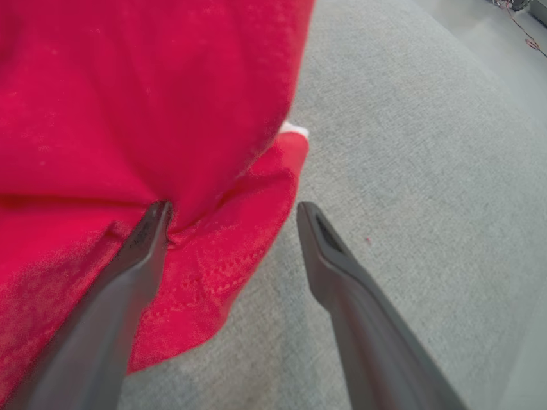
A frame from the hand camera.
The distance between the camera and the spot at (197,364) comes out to 9 centimeters.
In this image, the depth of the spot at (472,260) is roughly 18 centimeters.
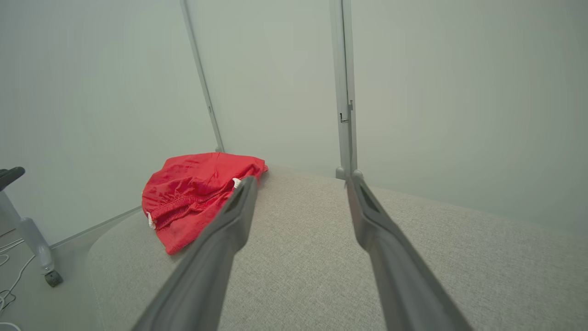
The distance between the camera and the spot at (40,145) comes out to 81 centimeters.
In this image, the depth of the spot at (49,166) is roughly 84 centimeters.
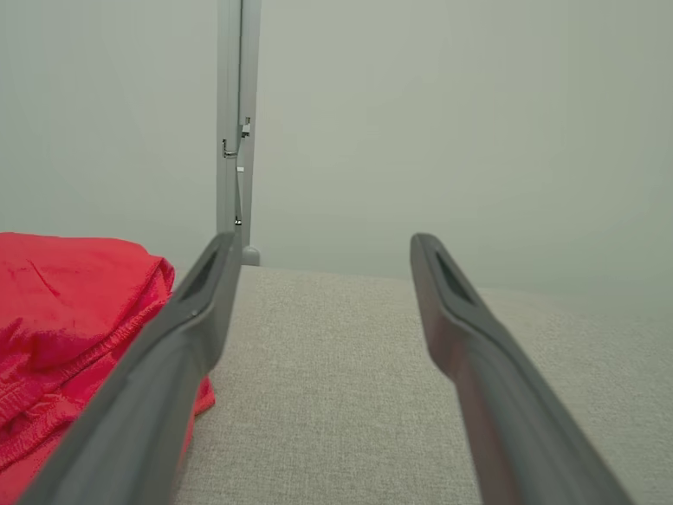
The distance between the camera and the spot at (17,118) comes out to 65 centimeters.
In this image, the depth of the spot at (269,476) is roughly 25 centimeters.
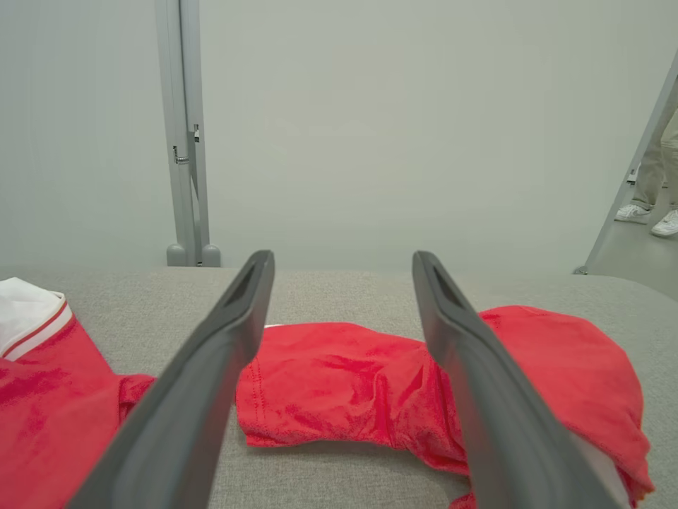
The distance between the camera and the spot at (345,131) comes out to 63 centimeters.
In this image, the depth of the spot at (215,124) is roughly 60 centimeters.
